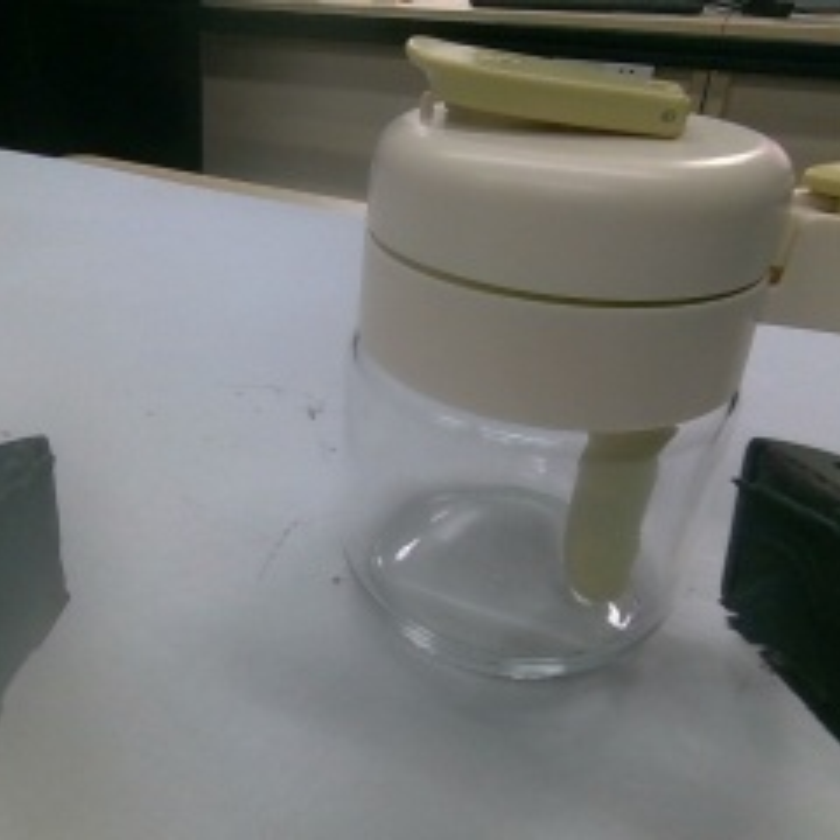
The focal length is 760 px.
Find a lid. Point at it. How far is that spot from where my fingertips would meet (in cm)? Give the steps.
Where the fingertips would meet: pixel (380, 463), depth ≈ 11.2 cm
Lid: pixel (530, 204), depth ≈ 12.4 cm
Ahead = object depth - fingertip depth = 12.4 - 11.2 = 1.2 cm
Right of the fingertips ≈ 2.5 cm
Down from the fingertips ≈ -4.1 cm
Straight-line distance = √(ahead² + right² + down²) = √(1.2² + 2.5² + (-4.1)²) = 4.9 cm
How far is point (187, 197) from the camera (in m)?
0.51
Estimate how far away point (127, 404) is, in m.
0.28
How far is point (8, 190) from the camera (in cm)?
52.8
